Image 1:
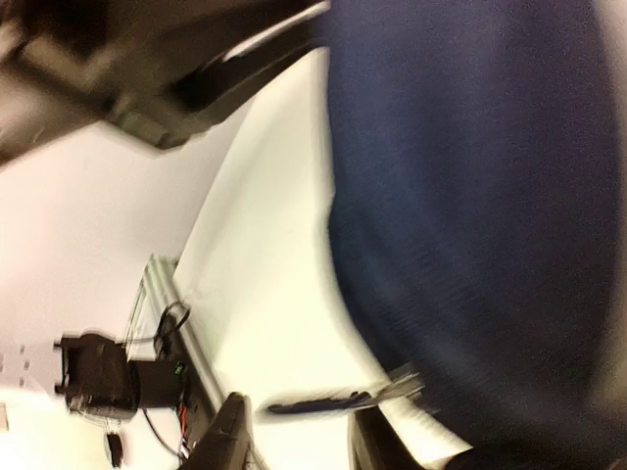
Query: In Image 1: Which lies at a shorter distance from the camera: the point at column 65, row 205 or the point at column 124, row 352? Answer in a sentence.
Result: The point at column 124, row 352 is closest.
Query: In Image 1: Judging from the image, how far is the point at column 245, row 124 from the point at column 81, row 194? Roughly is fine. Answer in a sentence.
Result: It comes to 23 centimetres.
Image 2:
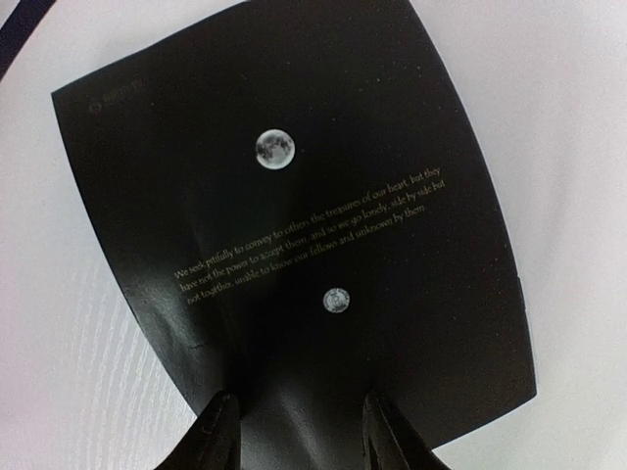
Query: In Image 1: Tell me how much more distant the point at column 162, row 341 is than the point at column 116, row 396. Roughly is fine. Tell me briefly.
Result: Looks like 15 centimetres.
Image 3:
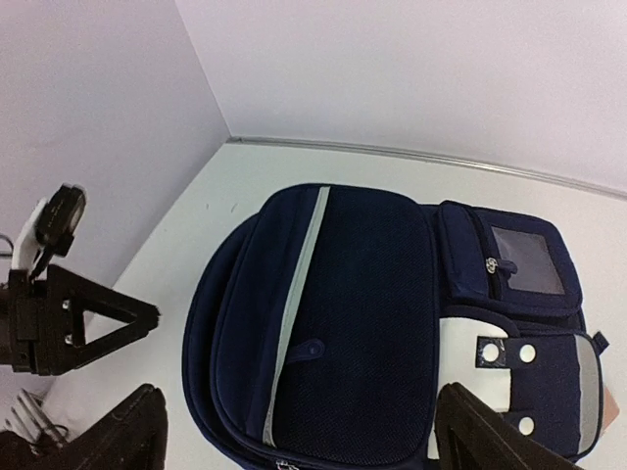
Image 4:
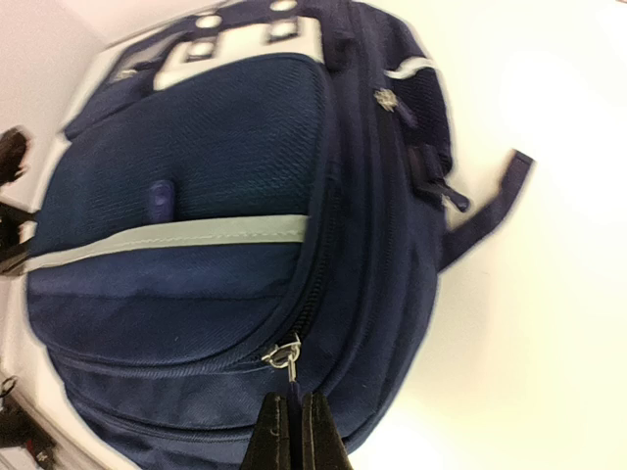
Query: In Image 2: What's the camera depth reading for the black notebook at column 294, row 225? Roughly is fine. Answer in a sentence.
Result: The depth is 9 centimetres.
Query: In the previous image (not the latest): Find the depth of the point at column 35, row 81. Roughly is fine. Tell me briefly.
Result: Approximately 37 centimetres.
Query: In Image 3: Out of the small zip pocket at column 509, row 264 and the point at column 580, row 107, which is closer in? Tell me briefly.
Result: Looks like the small zip pocket at column 509, row 264.
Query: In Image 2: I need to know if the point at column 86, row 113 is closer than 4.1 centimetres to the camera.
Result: No.
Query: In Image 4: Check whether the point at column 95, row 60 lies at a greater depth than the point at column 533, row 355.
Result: Yes.
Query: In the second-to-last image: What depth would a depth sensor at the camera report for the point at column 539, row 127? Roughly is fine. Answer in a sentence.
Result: It's roughly 47 centimetres from the lens.
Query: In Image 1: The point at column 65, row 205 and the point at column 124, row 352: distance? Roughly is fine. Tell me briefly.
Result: 21 centimetres
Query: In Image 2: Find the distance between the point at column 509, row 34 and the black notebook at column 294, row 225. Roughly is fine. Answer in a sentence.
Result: My estimate is 10 centimetres.
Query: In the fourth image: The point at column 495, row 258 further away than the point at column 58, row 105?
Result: No.
